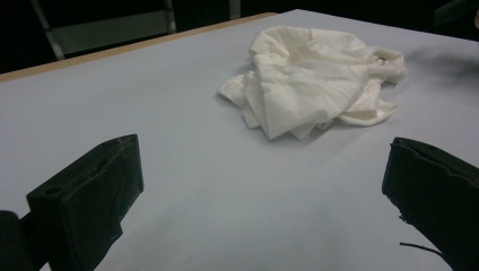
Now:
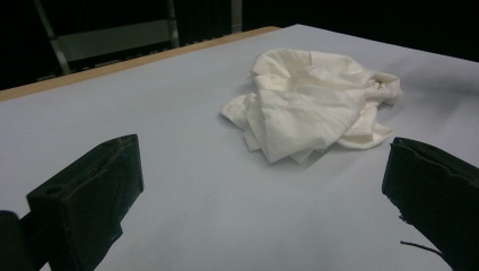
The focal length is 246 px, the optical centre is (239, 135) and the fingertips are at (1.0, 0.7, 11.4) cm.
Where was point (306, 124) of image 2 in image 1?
[308, 96]
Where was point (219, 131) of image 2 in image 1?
[217, 110]
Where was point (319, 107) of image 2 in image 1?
[320, 80]
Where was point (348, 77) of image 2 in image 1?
[350, 53]
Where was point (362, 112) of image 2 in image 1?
[365, 88]
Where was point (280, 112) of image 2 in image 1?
[280, 86]
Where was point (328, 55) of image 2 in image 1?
[329, 33]
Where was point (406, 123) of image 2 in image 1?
[411, 101]
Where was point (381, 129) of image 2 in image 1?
[385, 105]
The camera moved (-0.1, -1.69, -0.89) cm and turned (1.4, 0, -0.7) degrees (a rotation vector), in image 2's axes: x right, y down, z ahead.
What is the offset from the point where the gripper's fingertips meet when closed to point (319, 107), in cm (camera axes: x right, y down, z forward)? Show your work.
Match in image 1: (320, 80)
Lens distortion: small
With the camera's turn undone = (320, 80) rotated by (-1.4, 0, 0.7) degrees = (320, 87)
Disparity in y = 87 - 107 = -20 px
Pixels from centre = 87 - 135 = -48 px
Depth = (focal length × move down - pixels from centre × move ahead) / disparity = (246 × (-1.69) - (-48) × (-0.89)) / (-20) = (-415.74 - 42.72) / (-20) = -458.46 / (-20) = 22.9 cm
Right of the camera = (x - centre x) × depth / focal length = (319 - 239) × 22.9 / 246 = 7.4 cm
Down from the camera = (y - centre y) × depth / focal length = (107 - 135) × 22.9 / 246 = -2.6 cm
Offset = (right, down, depth) - fingertips = (7.4, -2.6, 22.9) - (1.0, 0.7, 11.4) = (6.4, -3.3, 11.5) cm
Between the fingers? no
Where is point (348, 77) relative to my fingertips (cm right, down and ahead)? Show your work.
Match in image 1: (350, 53)
Lens distortion: small
With the camera's turn undone = (350, 53) rotated by (-1.4, 0, 0.7) degrees = (350, 61)
Disparity in y = 61 - 77 = -16 px
Pixels from centre = 61 - 135 = -74 px
Depth = (focal length × move down - pixels from centre × move ahead) / disparity = (246 × (-1.69) - (-74) × (-0.89)) / (-16) = (-415.74 - 65.86) / (-16) = -481.6 / (-16) = 30.1 cm
Right of the camera = (x - centre x) × depth / focal length = (348 - 239) × 30.1 / 246 = 13.3 cm
Down from the camera = (y - centre y) × depth / focal length = (77 - 135) × 30.1 / 246 = -7.1 cm
Offset = (right, down, depth) - fingertips = (13.3, -7.1, 30.1) - (1.0, 0.7, 11.4) = (12.3, -7.8, 18.7) cm
Between the fingers? no
